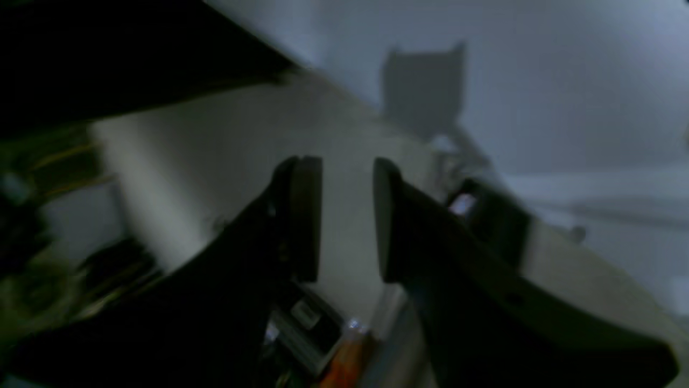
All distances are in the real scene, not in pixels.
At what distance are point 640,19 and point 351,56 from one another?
12.4cm

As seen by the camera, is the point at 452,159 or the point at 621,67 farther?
the point at 452,159

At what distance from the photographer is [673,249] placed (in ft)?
0.415

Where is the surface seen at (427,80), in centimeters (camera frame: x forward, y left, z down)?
(15.4, -4.3, -6.0)

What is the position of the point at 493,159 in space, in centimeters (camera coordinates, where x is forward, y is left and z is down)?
(15.3, -7.7, -1.8)

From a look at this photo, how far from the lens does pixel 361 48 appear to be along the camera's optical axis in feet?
0.546

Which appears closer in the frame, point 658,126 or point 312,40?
point 658,126

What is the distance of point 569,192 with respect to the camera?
5.51 inches

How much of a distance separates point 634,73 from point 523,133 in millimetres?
42

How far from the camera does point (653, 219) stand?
4.95 inches

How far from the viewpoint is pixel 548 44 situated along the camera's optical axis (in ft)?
0.394

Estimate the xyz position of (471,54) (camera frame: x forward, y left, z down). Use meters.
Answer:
(0.137, -0.059, -0.065)

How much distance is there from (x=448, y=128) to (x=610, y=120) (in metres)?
0.066

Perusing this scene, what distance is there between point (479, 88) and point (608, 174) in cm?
6.8

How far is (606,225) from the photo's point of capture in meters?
0.137

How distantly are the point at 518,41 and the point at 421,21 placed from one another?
0.148 feet

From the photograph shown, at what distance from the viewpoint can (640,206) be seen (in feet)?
0.415

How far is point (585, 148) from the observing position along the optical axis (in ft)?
0.421

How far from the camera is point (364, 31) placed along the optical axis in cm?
16.1

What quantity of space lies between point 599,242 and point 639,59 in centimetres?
8.3
